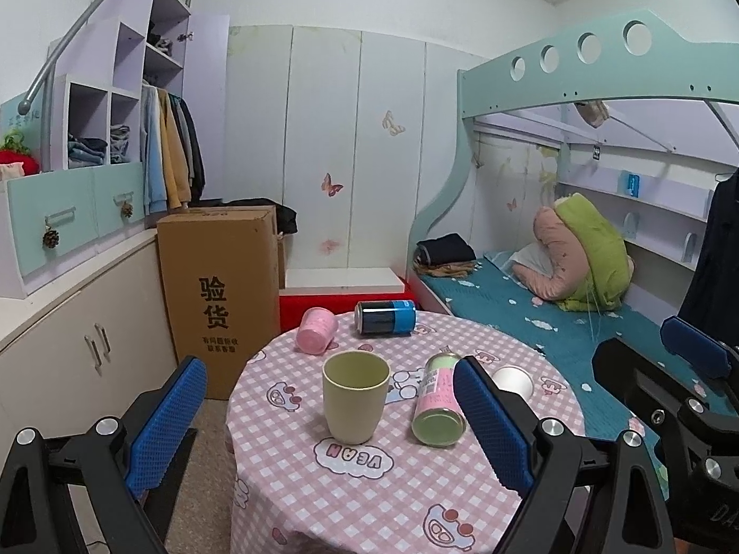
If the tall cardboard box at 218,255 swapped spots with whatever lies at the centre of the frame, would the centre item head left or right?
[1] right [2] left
[2] left
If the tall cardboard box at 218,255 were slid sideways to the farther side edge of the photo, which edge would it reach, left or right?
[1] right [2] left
[1] right
